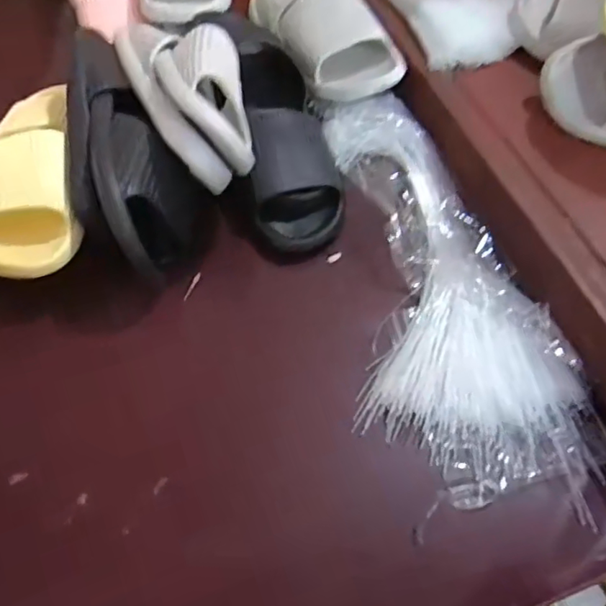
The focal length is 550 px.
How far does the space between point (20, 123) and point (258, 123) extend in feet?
0.81

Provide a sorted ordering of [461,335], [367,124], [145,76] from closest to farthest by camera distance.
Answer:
1. [461,335]
2. [145,76]
3. [367,124]

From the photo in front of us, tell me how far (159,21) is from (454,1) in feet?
1.18

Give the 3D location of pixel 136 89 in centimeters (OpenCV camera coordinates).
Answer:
(-16.7, -21.1, 56.7)

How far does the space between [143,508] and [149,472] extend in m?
0.04

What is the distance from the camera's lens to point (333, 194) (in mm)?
592

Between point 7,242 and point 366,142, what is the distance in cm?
38.5

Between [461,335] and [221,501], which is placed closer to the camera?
[461,335]

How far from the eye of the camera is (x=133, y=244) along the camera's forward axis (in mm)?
484

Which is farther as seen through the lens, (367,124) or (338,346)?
(367,124)

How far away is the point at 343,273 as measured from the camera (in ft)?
1.88

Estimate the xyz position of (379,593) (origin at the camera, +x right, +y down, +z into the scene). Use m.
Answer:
(0.078, 0.294, 0.534)

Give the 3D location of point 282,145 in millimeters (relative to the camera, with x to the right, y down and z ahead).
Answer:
(-22, -170, 618)

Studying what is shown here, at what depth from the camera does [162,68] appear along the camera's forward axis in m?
0.54

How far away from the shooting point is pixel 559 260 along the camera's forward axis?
0.50 metres

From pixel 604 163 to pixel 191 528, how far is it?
580 millimetres

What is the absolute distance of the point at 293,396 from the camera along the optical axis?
581mm

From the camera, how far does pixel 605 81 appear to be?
561 mm

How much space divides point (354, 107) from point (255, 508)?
0.46 m

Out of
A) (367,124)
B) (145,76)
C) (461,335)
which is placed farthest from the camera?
(367,124)

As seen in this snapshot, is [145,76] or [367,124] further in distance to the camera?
[367,124]

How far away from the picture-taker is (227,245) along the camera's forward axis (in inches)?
22.68

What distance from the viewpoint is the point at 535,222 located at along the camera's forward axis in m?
0.52
